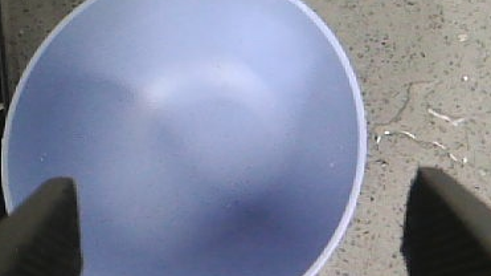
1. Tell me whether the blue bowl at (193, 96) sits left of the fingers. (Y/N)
Y
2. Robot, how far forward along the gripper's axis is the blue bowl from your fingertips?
0.206 m
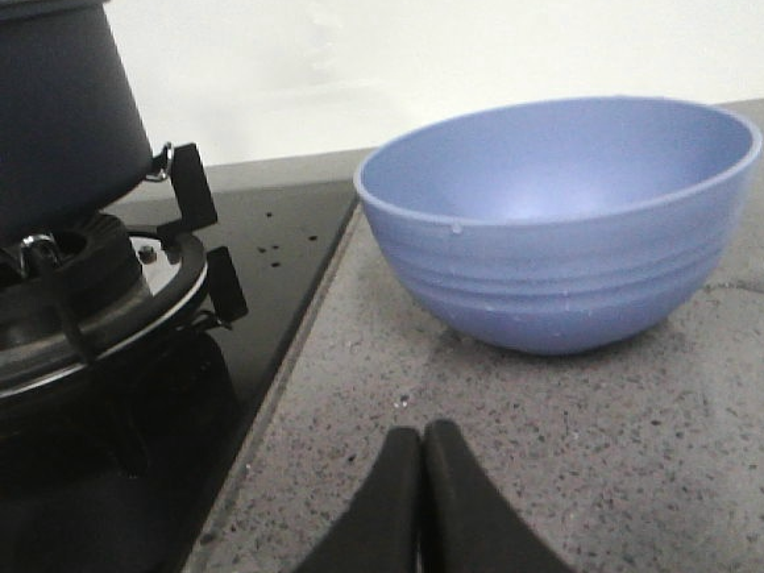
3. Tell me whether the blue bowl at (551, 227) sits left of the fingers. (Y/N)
N
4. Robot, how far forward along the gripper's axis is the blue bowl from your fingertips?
0.082 m
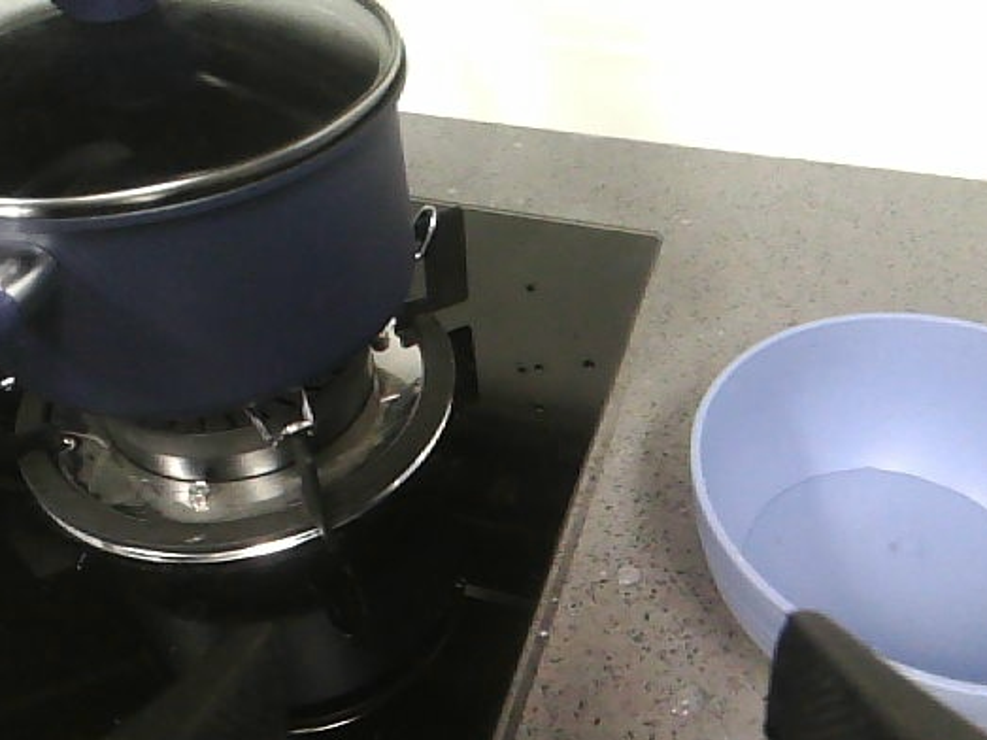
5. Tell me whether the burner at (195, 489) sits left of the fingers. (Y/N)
Y
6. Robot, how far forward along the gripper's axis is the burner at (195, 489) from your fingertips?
0.227 m
